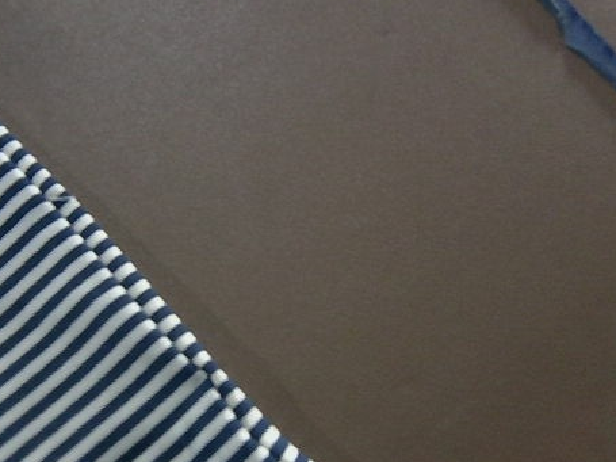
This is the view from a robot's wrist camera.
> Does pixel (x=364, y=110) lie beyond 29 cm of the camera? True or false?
false
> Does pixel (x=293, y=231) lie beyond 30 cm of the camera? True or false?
false
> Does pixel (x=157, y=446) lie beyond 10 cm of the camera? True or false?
true
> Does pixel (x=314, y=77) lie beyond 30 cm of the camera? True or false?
false
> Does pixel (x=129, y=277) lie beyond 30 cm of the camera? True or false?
false
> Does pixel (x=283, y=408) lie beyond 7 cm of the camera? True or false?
true
